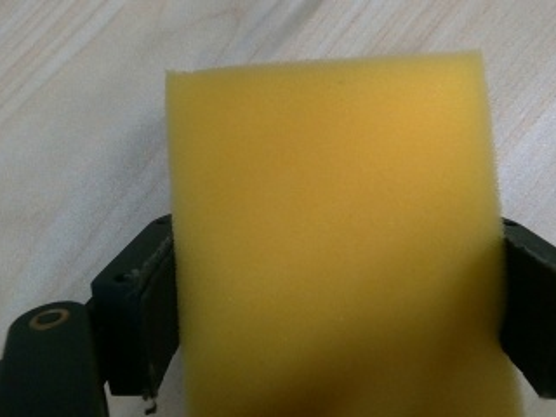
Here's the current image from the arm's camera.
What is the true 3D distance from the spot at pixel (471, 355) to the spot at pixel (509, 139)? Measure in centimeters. Estimated: 6.5 cm.
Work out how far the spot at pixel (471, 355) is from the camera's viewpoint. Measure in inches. Roughly 3.1 in.
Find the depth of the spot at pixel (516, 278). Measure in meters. That's 0.076 m.
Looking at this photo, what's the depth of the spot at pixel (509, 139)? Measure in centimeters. Approximately 10.8 cm.
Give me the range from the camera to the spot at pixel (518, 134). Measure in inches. About 4.2 in from the camera.
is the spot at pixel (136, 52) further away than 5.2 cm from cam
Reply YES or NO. YES
